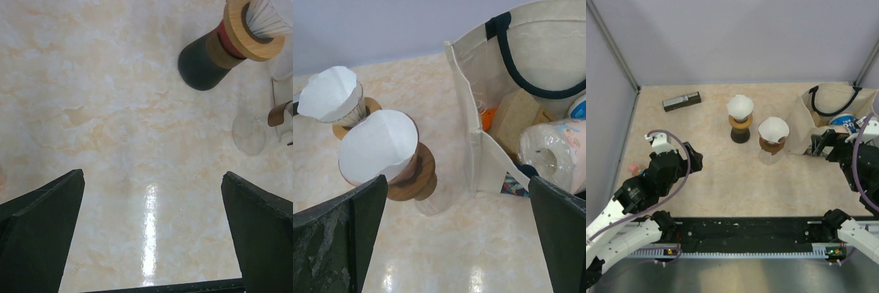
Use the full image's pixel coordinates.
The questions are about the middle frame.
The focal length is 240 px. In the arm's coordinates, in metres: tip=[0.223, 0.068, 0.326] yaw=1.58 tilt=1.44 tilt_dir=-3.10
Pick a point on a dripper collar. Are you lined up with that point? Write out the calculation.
Dripper collar: pixel (426, 174)
Where the gripper would land if it went straight down: (503, 254)
Error right in the image ≈ -0.091 m
Error up in the image ≈ 0.094 m
Image right, in the arm's axes = (cos(yaw), sin(yaw)) = (cos(1.58), sin(1.58)) = (-0.009, 1.000)
Image up, in the arm's axes = (-sin(yaw), cos(yaw)) = (-1.000, -0.009)
Move = error right × image right + error up × image up = -0.091 × (-0.009, 1.000) + 0.094 × (-1.000, -0.009) = (-0.093, -0.092) m
New position = tip + move = (0.223, 0.068) + (-0.093, -0.092) = (0.130, -0.024) m
Length of the move = √((-0.093)² + (-0.092)²) = 0.131 m
Lined up (within 0.02 m)? 0.131 ≥ 0.02, so no
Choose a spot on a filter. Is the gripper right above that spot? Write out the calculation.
Filter: pixel (378, 146)
Where the gripper would land if it went straight down: (503, 254)
Error right in the image ≈ -0.145 m
Error up in the image ≈ 0.118 m
Image right, in the arm's axes = (cos(yaw), sin(yaw)) = (cos(1.58), sin(1.58)) = (-0.009, 1.000)
Image up, in the arm's axes = (-sin(yaw), cos(yaw)) = (-1.000, -0.009)
Move = error right × image right + error up × image up = -0.145 × (-0.009, 1.000) + 0.118 × (-1.000, -0.009) = (-0.117, -0.146) m
New position = tip + move = (0.223, 0.068) + (-0.117, -0.146) = (0.106, -0.078) m
Length of the move = √((-0.117)² + (-0.146)²) = 0.187 m
Lined up (within 0.02 m)? 0.187 ≥ 0.02, so no
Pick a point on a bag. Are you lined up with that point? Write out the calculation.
Bag: pixel (561, 37)
Where the gripper would land if it went straight down: (503, 254)
Error right in the image ≈ 0.127 m
Error up in the image ≈ 0.257 m
Image right, in the arm's axes = (cos(yaw), sin(yaw)) = (cos(1.58), sin(1.58)) = (-0.009, 1.000)
Image up, in the arm's axes = (-sin(yaw), cos(yaw)) = (-1.000, -0.009)
Move = error right × image right + error up × image up = 0.127 × (-0.009, 1.000) + 0.257 × (-1.000, -0.009) = (-0.258, 0.125) m
New position = tip + move = (0.223, 0.068) + (-0.258, 0.125) = (-0.035, 0.193) m
Length of the move = √((-0.258)² + 0.125²) = 0.287 m
Lined up (within 0.02 m)? 0.287 ≥ 0.02, so no
